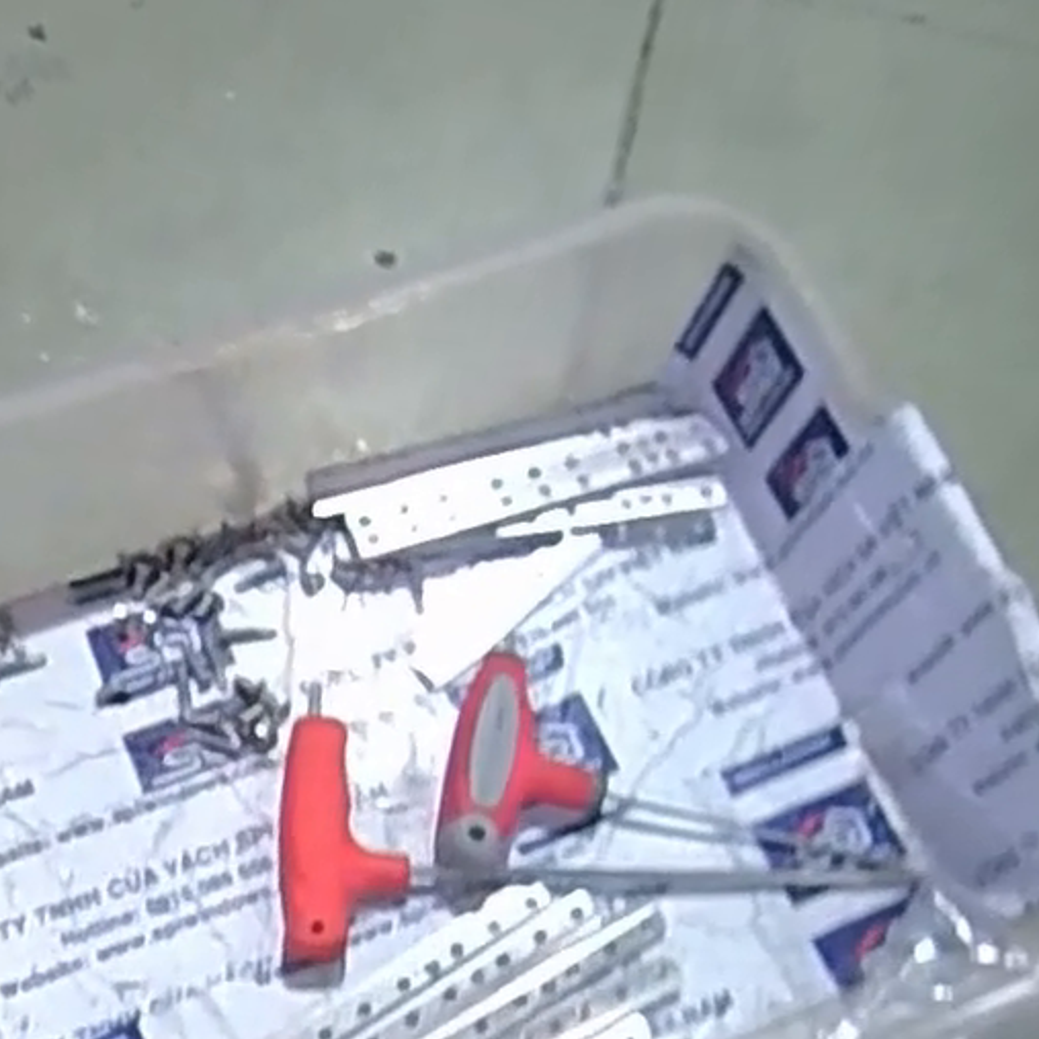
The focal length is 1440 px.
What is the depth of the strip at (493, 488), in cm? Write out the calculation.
Edges: (344, 528), (719, 433)
Actual size ~ 13.7 cm
Apparent size = sqrt((719 - 344)**2 + (528 - 433)**2) = 387 px
Distance = focal length * actual size / apparent size = 1440 * 13.7 / 387 = 51.0 cm
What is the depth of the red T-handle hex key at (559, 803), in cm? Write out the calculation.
Edges: (283, 975), (916, 878)
Actual size ~ 19.7 cm
Apparent size = sqrt((916 - 283)**2 + (975 - 878)**2) = 640 px
Distance = focal length * actual size / apparent size = 1440 * 19.7 / 640 = 44.3 cm
